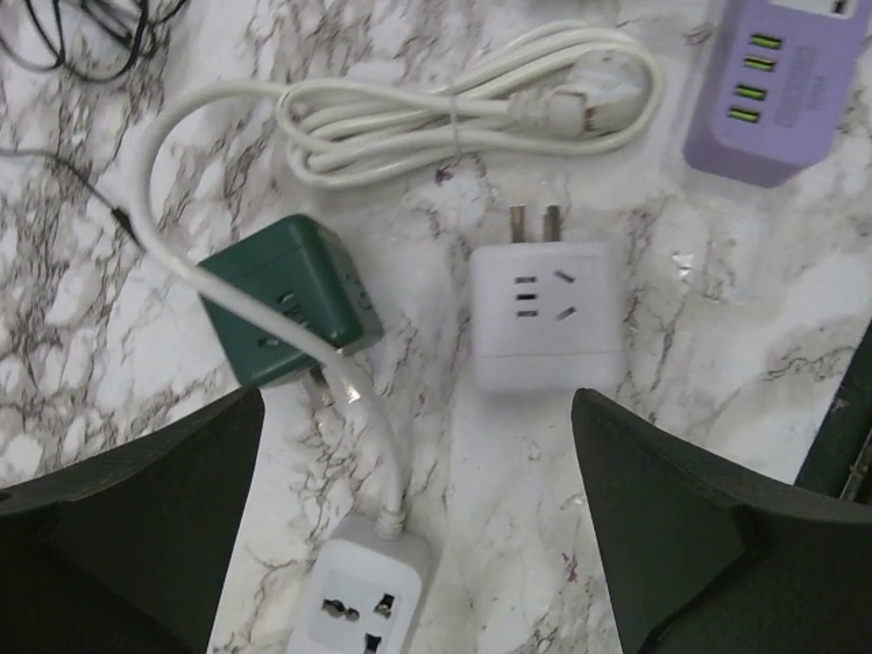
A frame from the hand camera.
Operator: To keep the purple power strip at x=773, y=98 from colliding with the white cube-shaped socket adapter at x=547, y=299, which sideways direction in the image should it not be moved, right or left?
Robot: left
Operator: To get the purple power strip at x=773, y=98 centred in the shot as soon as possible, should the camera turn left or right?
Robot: right
